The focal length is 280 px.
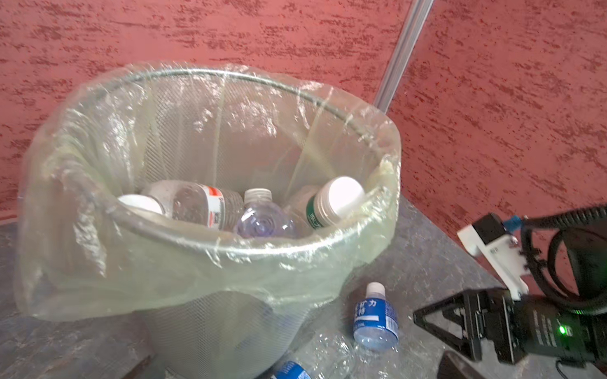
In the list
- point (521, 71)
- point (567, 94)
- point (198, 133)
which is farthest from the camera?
point (521, 71)

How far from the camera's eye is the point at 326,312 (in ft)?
1.484

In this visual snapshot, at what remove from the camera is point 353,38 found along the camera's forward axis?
2.142ft

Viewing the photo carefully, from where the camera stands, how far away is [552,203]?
0.568 m

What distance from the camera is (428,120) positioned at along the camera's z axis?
0.750 metres

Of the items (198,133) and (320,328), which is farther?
(320,328)

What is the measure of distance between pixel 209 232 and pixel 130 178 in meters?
0.161

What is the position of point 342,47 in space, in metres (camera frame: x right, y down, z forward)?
(0.087, -0.296, 0.649)

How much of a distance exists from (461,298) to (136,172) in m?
0.357

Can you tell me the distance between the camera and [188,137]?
339 mm

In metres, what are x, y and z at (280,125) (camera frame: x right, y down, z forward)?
(-0.030, -0.076, 0.365)

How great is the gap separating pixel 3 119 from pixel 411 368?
0.676 metres

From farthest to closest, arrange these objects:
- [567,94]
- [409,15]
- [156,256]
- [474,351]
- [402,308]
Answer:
[409,15] → [567,94] → [402,308] → [474,351] → [156,256]

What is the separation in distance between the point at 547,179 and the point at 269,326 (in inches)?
24.72

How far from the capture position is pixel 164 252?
148mm

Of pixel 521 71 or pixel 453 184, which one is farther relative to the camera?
pixel 453 184

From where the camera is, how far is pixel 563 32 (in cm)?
52.4

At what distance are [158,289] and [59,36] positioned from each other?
0.393m

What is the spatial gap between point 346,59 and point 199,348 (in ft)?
2.083

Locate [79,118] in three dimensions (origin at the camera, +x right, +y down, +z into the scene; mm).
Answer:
(-162, -48, 203)

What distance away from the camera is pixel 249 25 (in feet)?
1.645

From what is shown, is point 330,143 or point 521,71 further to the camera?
point 521,71

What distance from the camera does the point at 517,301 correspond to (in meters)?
0.289
